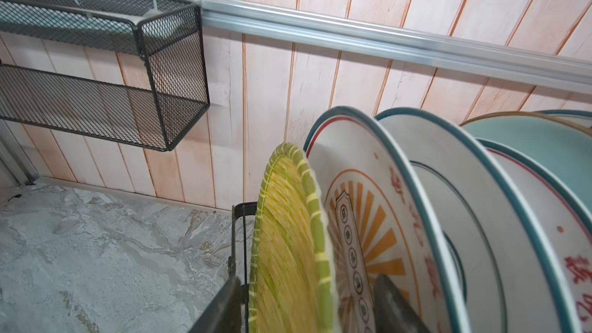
> Lateral shift needed to align the end effector with the plate at 524,274?
7.9cm right.
